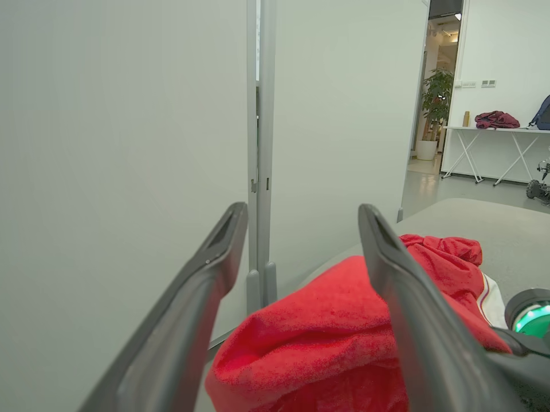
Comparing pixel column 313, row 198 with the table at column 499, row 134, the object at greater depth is the table at column 499, row 134.
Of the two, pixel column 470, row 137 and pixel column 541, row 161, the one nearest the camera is pixel column 541, row 161.
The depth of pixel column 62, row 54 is 424 mm.
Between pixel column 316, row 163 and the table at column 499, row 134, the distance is 3812 mm.
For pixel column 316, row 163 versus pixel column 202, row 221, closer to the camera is pixel column 202, row 221.
